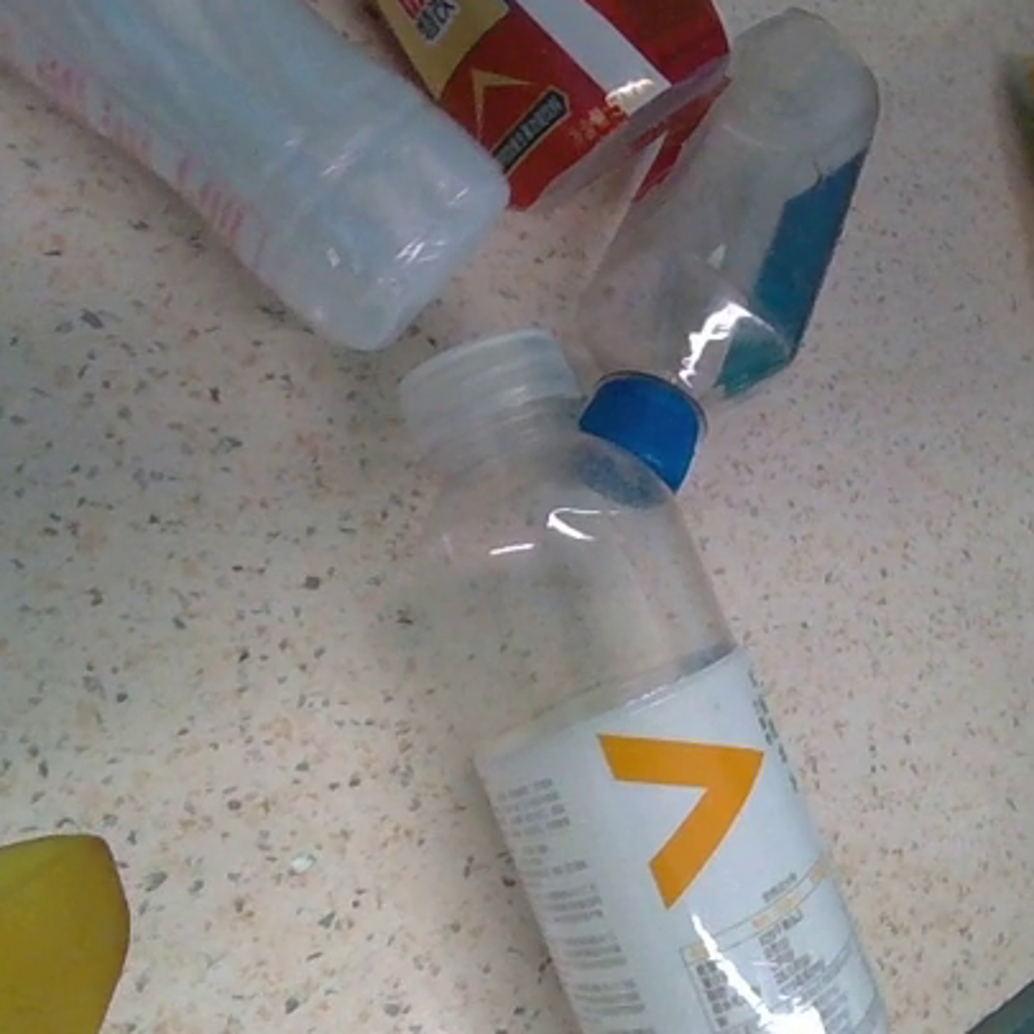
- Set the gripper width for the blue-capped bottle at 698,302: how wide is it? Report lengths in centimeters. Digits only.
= 5.0
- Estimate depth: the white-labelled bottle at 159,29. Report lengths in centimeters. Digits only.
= 18.2
